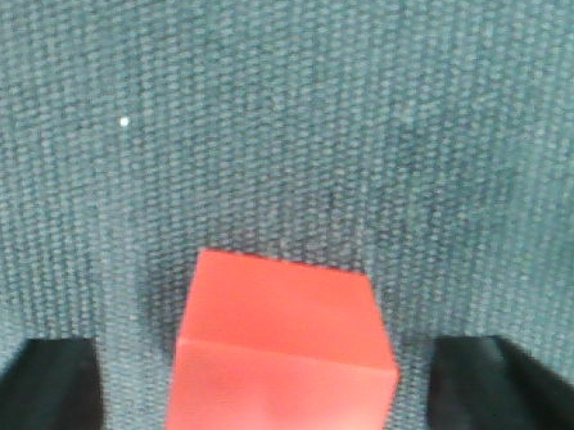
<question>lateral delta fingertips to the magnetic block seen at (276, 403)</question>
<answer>Right by 0.3cm</answer>
